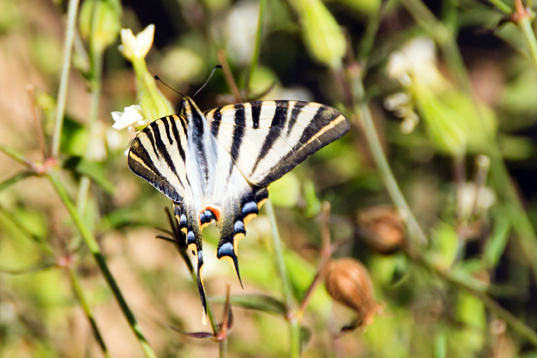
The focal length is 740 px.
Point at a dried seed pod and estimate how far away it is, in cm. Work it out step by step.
Location: (352, 288)
Edges: (333, 260), (372, 320)
Size in the image = √((372 - 333)² + (320 - 260)²) = 72 px
Real size ≈ 1.8 cm
Distance from the camera = focal length · real size / size in the image = 740 · 1.8 / 72 = 18.5 cm
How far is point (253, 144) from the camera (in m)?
0.161
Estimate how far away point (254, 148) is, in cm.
16.1
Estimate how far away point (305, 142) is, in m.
0.153
